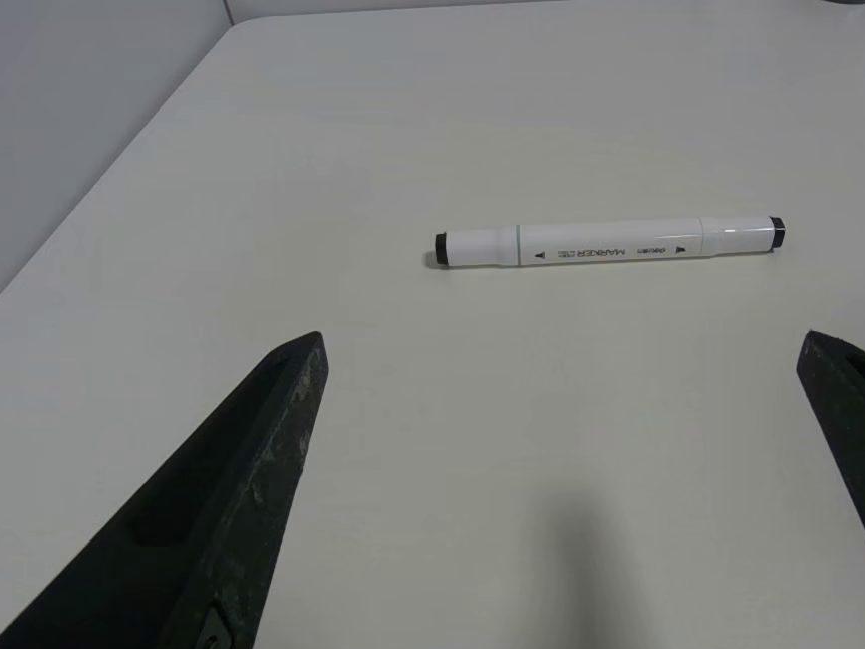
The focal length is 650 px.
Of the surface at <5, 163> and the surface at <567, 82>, the surface at <5, 163> is higher.
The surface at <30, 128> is 4.1 cm above the table.
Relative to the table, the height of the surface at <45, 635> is 11.1 cm.
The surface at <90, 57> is 4.8 cm above the table.
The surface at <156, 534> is 10.6 cm above the table.
